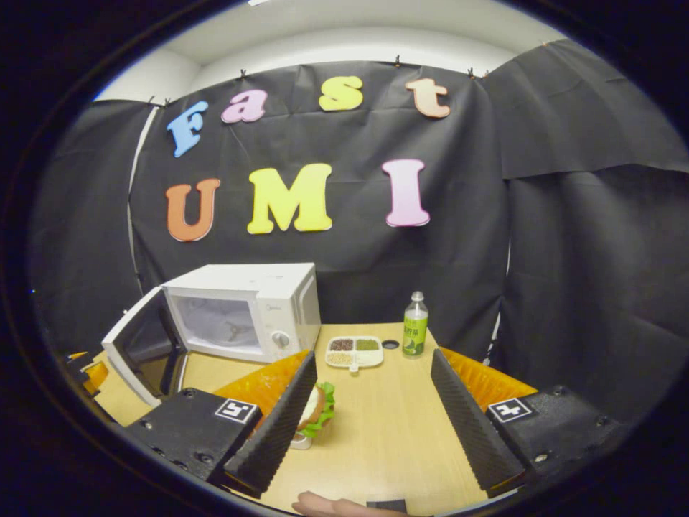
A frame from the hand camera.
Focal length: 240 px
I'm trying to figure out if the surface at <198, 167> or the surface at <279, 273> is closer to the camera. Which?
The surface at <279, 273>.
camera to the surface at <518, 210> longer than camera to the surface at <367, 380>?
Yes.
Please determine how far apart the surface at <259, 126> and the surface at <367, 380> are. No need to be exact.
1107 mm.
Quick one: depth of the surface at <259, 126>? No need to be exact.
783 mm.
